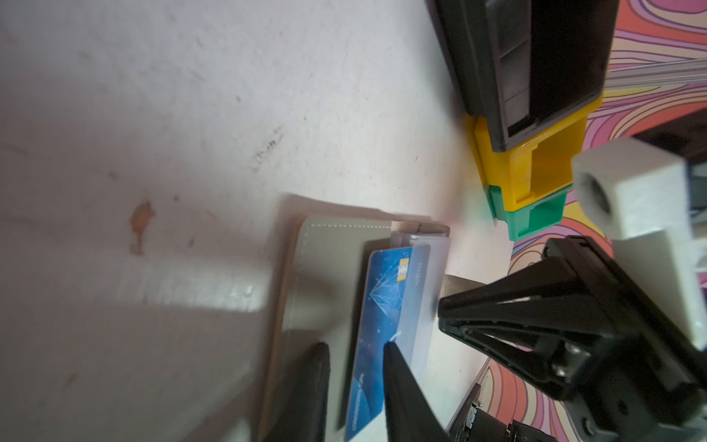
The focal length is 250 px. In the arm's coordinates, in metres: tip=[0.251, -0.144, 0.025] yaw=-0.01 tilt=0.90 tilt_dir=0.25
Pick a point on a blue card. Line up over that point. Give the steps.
Blue card: pixel (382, 306)
Going straight down, the gripper lands at: (324, 340)
Gap right in the image: about 0.037 m
Gap up in the image: about -0.002 m
Image right, in the arm's axes = (cos(yaw), sin(yaw)) = (cos(-0.01), sin(-0.01)) = (1.000, -0.010)
Image up, in the arm's axes = (-sin(yaw), cos(yaw)) = (0.010, 1.000)
Move = gap right * image right + gap up * image up = 0.037 * (1.000, -0.010) + (-0.002) * (0.010, 1.000) = (0.037, -0.002) m
New position = tip + move = (0.251, -0.144) + (0.037, -0.002) = (0.288, -0.146) m
Distance to move = sqrt(0.037^2 + (-0.002)^2) = 0.037 m
Lined up before moving (within 0.02 m)? 0.037 >= 0.02, so no
